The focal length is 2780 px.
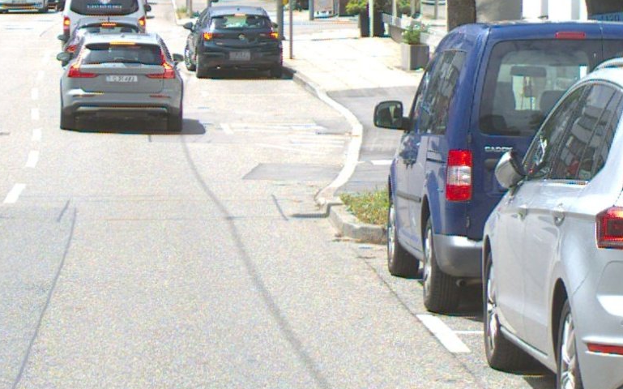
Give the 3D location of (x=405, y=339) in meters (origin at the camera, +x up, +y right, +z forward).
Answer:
(-0.81, 0.53, 15.77)

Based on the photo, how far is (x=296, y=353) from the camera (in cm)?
1494

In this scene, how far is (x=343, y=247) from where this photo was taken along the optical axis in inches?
881

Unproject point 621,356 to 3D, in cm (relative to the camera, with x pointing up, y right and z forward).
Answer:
(-63, 122, 1105)

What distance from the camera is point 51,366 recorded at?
14.3m

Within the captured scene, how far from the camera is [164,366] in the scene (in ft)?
47.1

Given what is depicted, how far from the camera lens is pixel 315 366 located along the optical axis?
1441 cm

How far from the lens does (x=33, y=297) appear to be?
59.6 feet

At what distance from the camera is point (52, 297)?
59.6ft

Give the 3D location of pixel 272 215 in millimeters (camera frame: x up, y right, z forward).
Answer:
(-188, -361, 25607)

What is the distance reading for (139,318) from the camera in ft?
54.4

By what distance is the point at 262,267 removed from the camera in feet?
67.2
